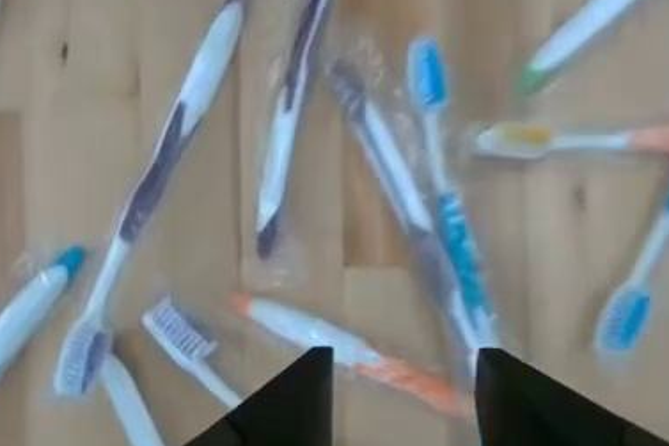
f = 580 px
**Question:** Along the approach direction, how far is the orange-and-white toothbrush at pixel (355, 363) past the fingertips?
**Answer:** Around 0.120 meters.

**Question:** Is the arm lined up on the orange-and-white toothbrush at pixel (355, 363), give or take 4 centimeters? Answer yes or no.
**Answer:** No.

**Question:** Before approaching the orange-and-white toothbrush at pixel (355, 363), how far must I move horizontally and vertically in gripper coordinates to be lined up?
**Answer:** 0.009 meters to the left / 0.066 meters down.

